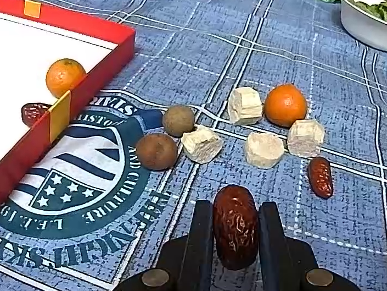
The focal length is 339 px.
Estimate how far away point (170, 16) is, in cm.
39.3
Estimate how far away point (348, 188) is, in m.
0.235
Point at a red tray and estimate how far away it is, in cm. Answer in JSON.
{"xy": [95, 88], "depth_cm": 25.4}
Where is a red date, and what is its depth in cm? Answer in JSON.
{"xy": [237, 226], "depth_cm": 11.2}
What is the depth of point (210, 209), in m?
0.115
